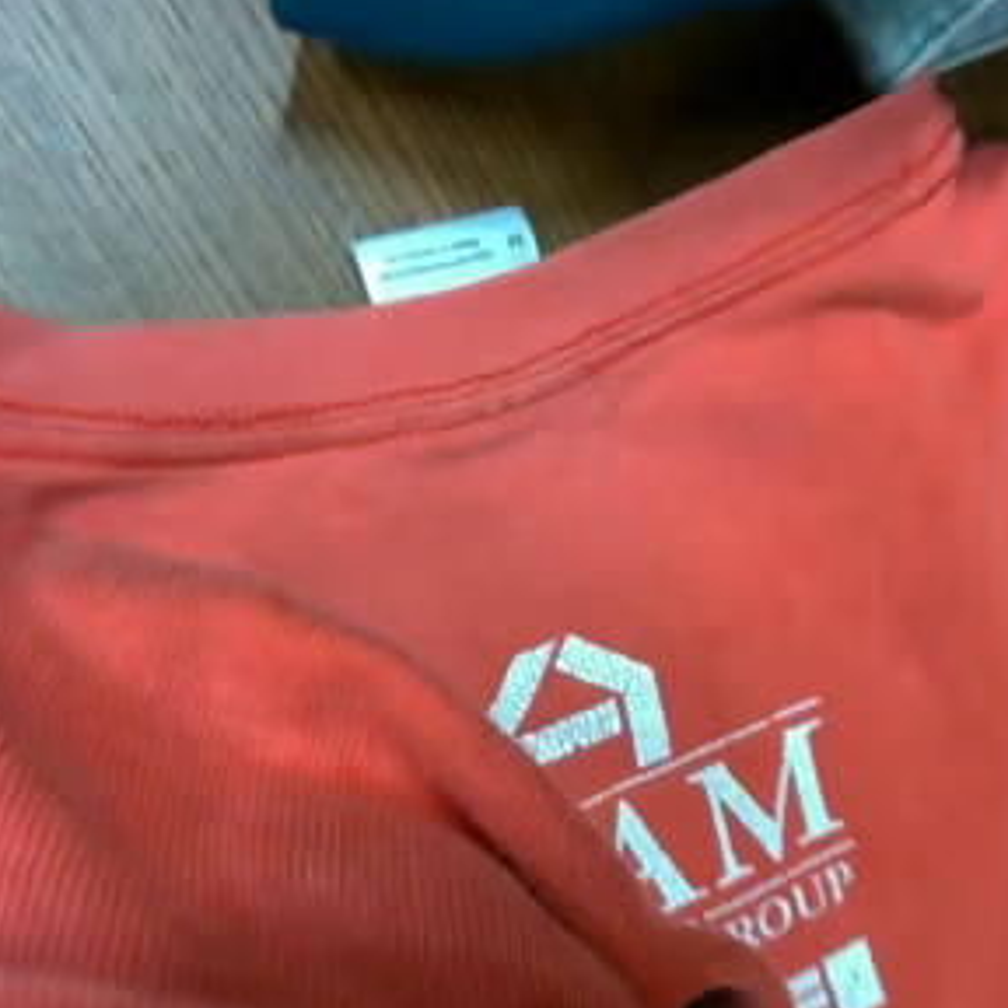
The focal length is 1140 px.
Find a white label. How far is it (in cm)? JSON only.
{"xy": [425, 260], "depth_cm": 20.3}
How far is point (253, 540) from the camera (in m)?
0.182
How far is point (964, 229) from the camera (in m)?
0.228
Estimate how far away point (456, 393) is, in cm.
19.3
